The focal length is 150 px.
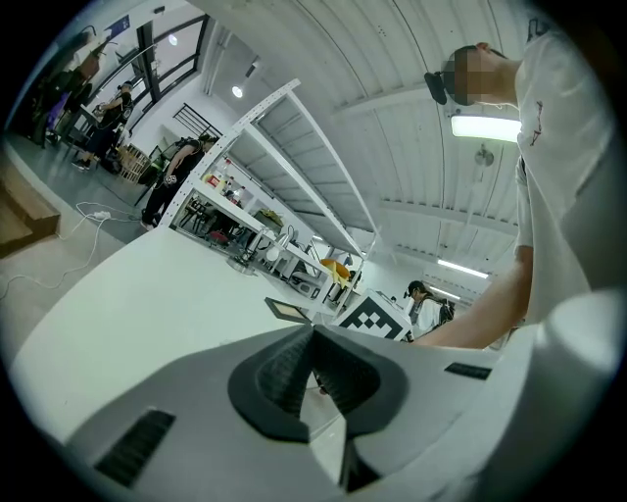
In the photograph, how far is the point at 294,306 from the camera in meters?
0.544

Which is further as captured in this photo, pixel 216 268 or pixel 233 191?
pixel 233 191

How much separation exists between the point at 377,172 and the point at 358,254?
142.4 cm

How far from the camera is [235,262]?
24.87 inches

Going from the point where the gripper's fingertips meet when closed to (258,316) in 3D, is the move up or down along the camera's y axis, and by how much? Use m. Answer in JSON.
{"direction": "down", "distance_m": 0.115}

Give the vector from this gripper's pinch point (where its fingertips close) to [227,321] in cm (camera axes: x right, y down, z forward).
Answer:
(-17.0, 8.6, 13.6)

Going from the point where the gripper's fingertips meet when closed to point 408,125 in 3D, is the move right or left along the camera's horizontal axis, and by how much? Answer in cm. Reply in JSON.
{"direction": "right", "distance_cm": 105.7}

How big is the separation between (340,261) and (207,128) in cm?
621.0

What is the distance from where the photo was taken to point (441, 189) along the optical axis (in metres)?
1.638

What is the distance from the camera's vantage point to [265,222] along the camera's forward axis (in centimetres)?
115.5

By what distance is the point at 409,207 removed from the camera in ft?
7.424

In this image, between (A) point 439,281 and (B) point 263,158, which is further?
(A) point 439,281

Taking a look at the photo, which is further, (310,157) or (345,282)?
(345,282)

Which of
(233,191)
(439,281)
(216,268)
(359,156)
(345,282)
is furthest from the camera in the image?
(439,281)

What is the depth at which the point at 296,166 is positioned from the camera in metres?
1.442

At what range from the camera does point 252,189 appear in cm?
492.0

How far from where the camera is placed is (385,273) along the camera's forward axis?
453.8 centimetres

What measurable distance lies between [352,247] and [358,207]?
46.3cm

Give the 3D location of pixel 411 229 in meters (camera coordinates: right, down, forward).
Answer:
(2.235, -0.428, 2.924)

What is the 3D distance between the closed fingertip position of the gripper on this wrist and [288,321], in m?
0.348

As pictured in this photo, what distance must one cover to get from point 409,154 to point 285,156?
1.553 meters

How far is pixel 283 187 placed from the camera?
1.185m

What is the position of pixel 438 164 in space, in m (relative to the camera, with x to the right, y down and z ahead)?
(1.572, -1.056, 1.351)

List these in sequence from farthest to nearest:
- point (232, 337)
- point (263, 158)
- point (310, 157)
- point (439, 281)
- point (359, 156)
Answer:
point (439, 281) → point (359, 156) → point (310, 157) → point (263, 158) → point (232, 337)

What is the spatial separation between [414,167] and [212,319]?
2447 millimetres

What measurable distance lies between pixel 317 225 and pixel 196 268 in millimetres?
1335

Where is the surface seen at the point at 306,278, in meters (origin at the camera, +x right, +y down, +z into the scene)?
(-0.066, 0.343, 1.669)
